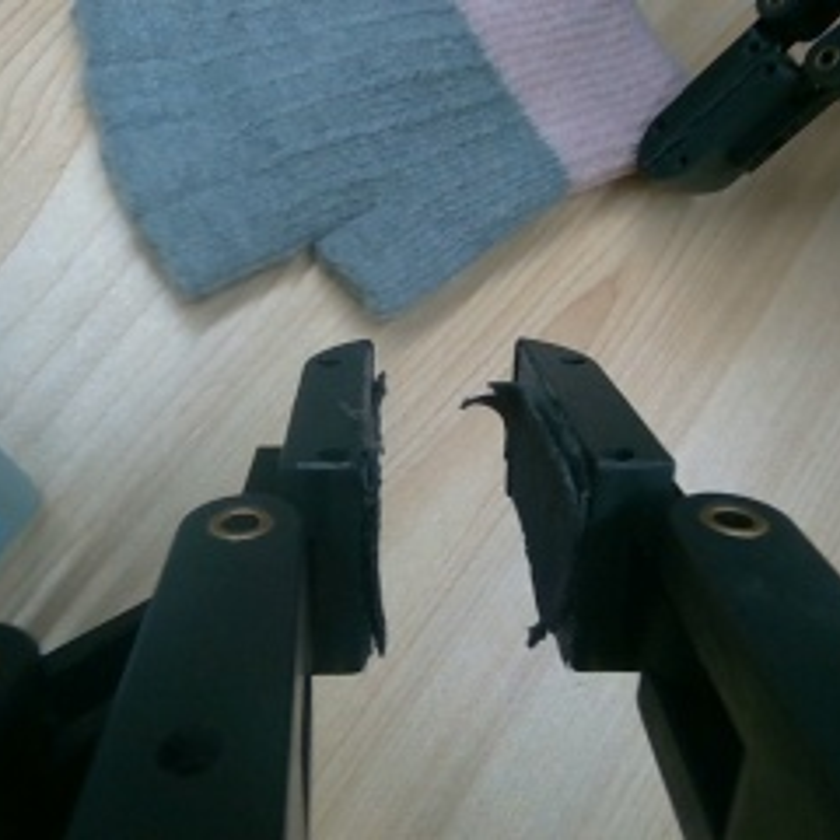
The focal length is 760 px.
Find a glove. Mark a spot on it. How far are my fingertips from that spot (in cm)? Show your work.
Where the fingertips would meet: pixel (429, 387), depth ≈ 10.8 cm
Glove: pixel (365, 131), depth ≈ 19.9 cm
Ahead = object depth - fingertip depth = 19.9 - 10.8 = 9.1 cm
Right of the fingertips ≈ -1.3 cm
Down from the fingertips ≈ -7.1 cm
Straight-line distance = √(ahead² + right² + down²) = √(9.1² + (-1.3)² + (-7.1)²) = 11.6 cm
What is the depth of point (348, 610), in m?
0.086
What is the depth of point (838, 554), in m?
0.193
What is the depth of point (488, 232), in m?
0.196
